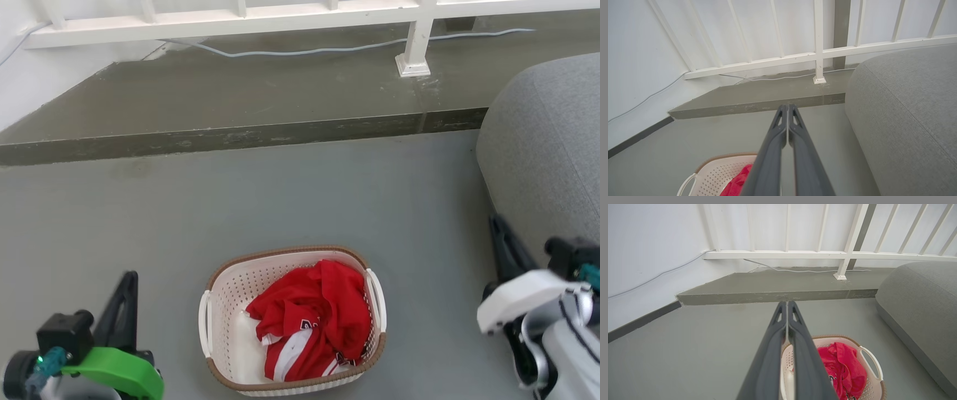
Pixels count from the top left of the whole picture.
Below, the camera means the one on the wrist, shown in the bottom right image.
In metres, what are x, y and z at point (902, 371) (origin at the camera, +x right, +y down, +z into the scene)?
(0.486, 0.299, 0.511)

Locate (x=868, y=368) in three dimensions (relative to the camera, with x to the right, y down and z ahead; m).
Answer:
(0.271, 0.224, 0.406)

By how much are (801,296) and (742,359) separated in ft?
1.542

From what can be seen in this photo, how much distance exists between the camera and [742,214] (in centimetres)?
78.9

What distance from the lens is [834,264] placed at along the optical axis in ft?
3.706

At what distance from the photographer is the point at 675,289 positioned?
700 millimetres

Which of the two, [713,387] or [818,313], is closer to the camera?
[713,387]

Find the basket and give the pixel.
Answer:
(869, 356)

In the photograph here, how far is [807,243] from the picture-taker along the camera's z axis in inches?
39.75

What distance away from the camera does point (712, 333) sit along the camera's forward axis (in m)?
0.626

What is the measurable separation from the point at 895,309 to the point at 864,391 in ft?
1.296

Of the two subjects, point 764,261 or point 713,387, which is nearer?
point 713,387

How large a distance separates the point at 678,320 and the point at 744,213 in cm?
71.1

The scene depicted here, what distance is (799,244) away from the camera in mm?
1005

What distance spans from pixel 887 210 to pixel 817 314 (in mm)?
872

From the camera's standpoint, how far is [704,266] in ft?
2.495

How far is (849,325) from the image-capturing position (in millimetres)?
692
